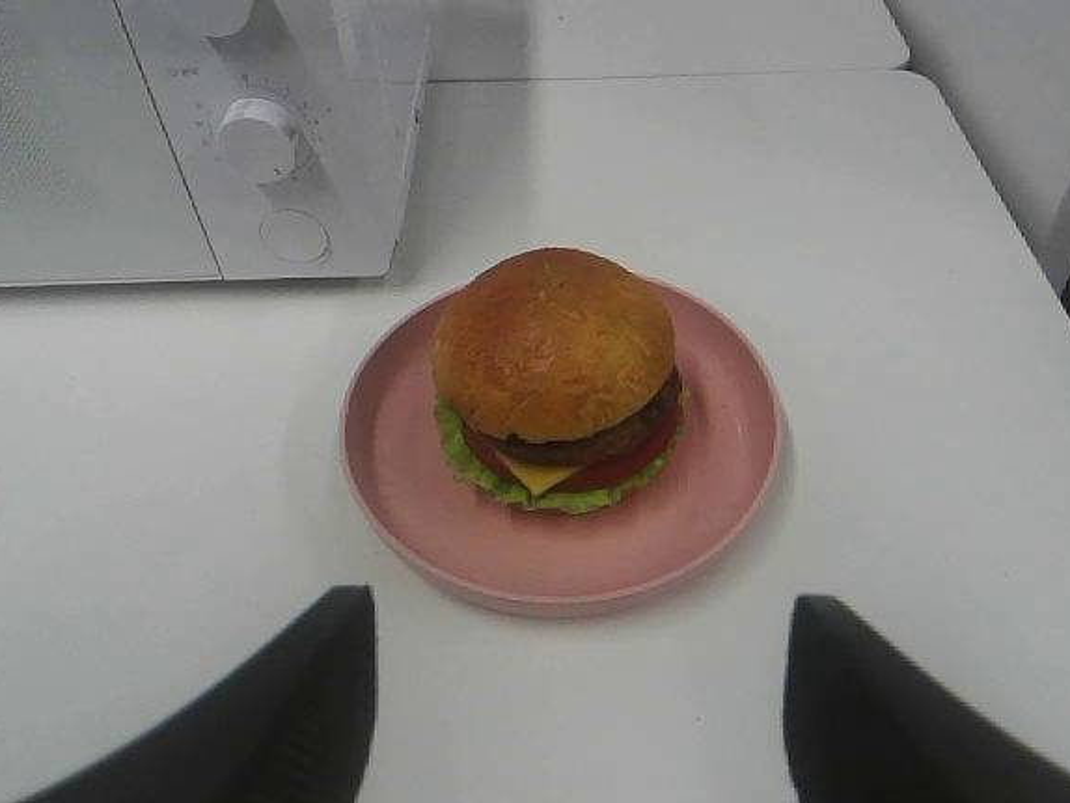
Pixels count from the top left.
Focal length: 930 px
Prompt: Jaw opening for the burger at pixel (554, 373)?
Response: 10.9 cm

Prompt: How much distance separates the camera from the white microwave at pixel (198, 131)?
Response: 45.0 cm

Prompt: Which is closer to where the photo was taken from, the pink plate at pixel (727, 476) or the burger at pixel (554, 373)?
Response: the burger

